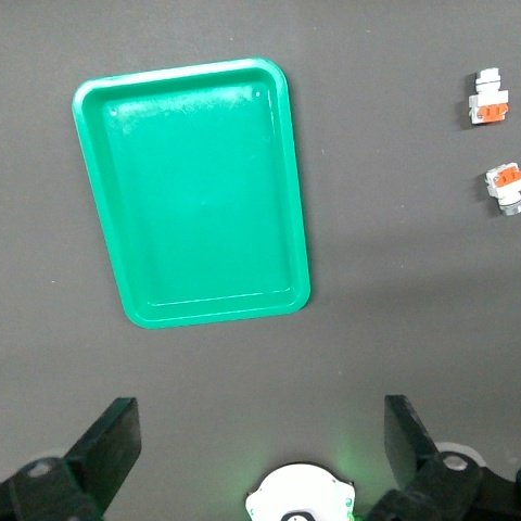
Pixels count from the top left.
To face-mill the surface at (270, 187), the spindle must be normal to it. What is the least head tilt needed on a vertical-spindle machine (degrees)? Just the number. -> 1
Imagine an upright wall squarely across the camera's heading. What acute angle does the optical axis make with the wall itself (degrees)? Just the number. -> 17
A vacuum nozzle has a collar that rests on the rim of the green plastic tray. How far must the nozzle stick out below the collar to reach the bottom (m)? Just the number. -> 0.028
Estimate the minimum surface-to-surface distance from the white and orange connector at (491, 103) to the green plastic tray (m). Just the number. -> 0.225
